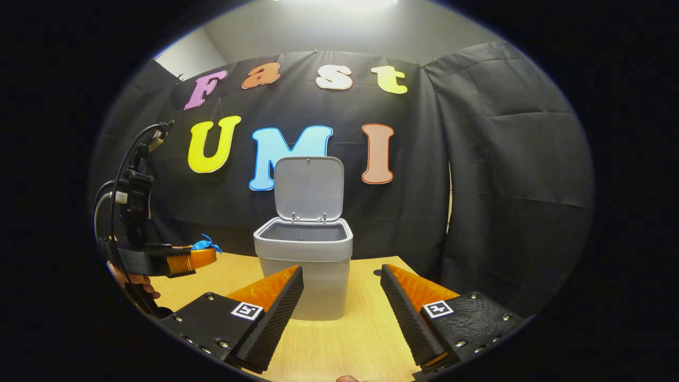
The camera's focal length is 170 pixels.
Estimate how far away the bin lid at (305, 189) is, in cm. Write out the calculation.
True size ≈ 19.1 cm
Edges: (274, 189), (342, 189)
Apparent size = 342 - 274 = 68 px
Depth = focal length · true size / apparent size = 170 · 19.1 / 68 = 47.8 cm
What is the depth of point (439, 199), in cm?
69.6
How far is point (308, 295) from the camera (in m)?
0.309
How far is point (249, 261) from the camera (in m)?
0.627
